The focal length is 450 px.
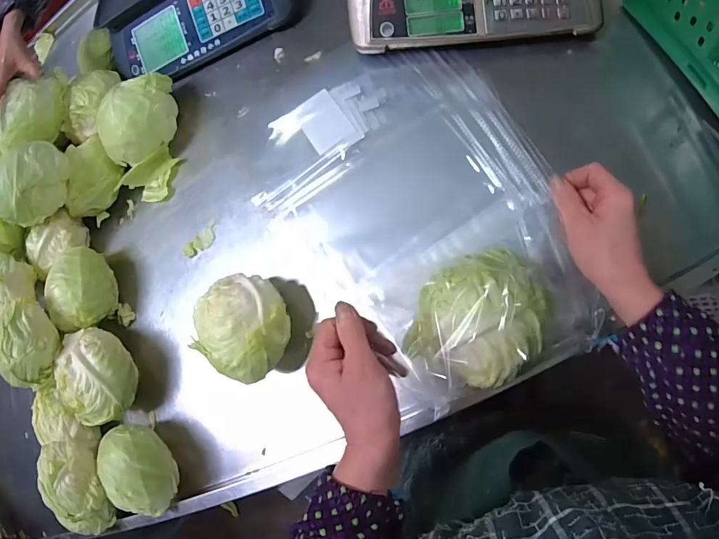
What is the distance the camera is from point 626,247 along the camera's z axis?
29.6 centimetres

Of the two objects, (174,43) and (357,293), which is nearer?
(357,293)

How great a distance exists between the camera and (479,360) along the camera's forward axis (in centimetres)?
38.0

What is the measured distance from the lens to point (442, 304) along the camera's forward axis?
1.291 feet

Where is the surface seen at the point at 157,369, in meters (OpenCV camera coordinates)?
(-0.319, 0.148, 0.622)

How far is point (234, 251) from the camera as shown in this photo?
589 mm

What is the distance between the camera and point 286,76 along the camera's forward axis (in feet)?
1.960

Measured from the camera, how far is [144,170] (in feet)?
2.023

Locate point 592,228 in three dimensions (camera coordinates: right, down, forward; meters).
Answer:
(0.179, -0.032, 0.308)

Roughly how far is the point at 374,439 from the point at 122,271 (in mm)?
517

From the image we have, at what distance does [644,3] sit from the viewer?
1.463 feet

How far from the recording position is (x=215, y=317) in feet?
1.492

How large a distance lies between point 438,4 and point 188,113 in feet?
1.342

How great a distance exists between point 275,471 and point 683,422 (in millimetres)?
466

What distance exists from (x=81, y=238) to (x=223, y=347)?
1.248ft

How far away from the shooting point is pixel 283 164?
1.870 feet

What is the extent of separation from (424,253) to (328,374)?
0.225 m

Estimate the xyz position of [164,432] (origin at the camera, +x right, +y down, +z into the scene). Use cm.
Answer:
(-30.2, 23.3, 58.3)

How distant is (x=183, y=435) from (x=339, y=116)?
485 mm
